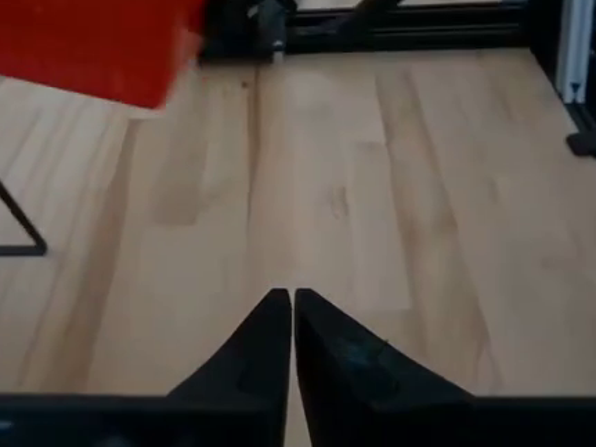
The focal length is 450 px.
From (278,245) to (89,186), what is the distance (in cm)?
21.2

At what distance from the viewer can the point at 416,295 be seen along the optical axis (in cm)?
37.9

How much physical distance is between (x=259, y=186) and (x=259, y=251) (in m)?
0.079

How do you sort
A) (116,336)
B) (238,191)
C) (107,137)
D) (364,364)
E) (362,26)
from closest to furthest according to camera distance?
(364,364)
(116,336)
(238,191)
(107,137)
(362,26)

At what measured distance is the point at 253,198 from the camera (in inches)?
17.38

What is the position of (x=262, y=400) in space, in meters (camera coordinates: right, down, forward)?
(-0.005, 0.023, 0.057)

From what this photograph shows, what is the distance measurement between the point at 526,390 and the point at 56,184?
18.26 inches

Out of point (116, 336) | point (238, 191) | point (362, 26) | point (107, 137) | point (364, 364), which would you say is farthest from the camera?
point (362, 26)

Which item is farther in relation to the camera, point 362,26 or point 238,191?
point 362,26

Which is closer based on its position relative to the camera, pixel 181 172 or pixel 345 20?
pixel 181 172

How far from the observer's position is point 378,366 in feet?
0.227

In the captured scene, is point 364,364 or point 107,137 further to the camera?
point 107,137

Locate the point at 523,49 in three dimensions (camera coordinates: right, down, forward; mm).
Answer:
(289, -224, 608)

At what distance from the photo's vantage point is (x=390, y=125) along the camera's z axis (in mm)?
513

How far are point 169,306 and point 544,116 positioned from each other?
45.2 centimetres

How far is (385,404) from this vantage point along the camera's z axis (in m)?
0.058

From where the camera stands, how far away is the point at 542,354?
0.352 meters

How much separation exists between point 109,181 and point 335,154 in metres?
0.238

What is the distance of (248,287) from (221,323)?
3.9 centimetres

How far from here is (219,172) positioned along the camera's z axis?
46.2 centimetres

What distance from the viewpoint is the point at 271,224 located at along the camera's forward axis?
1.381ft

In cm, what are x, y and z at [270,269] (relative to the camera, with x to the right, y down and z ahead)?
(-2.5, 4.0, 39.1)

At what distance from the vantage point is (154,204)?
434 millimetres
